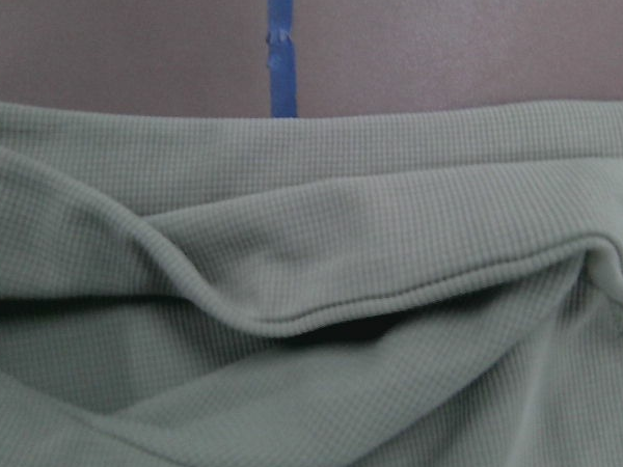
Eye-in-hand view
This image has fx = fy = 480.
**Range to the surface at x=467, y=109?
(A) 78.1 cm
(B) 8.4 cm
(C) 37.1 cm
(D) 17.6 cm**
D

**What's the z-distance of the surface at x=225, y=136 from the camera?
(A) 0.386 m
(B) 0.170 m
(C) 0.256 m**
B

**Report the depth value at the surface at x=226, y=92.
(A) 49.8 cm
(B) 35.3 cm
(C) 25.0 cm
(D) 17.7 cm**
D

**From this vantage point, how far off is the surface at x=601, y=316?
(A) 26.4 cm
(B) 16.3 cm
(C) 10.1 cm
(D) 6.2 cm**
B

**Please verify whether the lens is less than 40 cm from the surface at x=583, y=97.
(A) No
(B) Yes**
B

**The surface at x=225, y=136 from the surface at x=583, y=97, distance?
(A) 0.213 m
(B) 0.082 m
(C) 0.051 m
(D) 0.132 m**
D

